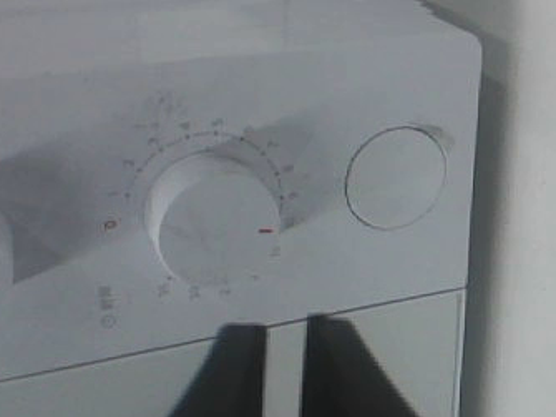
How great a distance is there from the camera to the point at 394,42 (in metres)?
0.247

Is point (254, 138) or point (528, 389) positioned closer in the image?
point (254, 138)

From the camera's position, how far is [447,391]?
1.018ft

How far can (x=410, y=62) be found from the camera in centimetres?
25.1

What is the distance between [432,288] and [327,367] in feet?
0.636

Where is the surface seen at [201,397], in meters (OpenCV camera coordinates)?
(-0.009, 0.021, 0.094)

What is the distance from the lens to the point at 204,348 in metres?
0.269

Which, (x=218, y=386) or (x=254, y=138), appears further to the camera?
(x=254, y=138)

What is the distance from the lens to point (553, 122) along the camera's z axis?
0.844ft

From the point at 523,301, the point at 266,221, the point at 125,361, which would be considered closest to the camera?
the point at 266,221

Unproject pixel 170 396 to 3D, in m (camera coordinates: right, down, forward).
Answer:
(-0.035, 0.061, 0.273)

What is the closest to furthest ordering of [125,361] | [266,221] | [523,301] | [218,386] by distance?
[218,386] → [266,221] → [125,361] → [523,301]

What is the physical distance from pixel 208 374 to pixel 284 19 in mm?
193

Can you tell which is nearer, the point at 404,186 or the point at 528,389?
the point at 404,186

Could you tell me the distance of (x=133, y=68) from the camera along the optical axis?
0.226 m

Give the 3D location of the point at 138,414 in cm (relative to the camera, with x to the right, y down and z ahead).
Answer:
(-4.5, 6.6, 27.2)

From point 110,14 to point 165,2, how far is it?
0.027 m

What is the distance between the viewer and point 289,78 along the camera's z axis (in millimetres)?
241

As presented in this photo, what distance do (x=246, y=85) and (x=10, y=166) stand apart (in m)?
0.069

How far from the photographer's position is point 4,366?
0.821ft

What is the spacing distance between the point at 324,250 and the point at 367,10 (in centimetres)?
8.4

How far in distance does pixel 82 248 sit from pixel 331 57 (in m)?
0.092

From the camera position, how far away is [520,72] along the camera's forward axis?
0.888 ft
